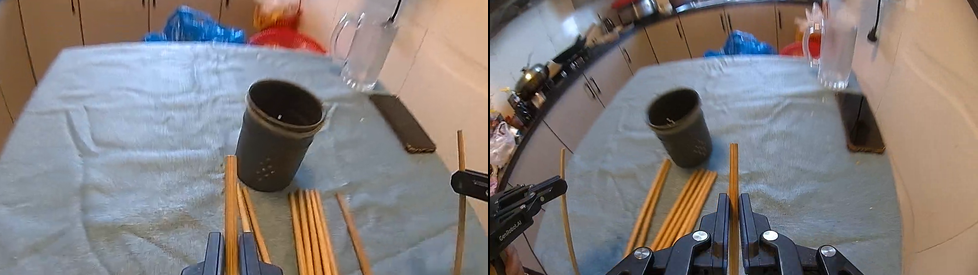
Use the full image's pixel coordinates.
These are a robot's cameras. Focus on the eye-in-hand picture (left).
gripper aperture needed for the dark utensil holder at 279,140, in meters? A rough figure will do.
0.07 meters
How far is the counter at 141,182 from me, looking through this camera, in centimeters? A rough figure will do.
31 centimeters
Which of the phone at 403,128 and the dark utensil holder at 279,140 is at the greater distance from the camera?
The phone
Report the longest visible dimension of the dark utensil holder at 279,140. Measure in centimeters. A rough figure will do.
12 centimeters
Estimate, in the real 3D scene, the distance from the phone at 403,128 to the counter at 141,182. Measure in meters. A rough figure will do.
0.44 meters
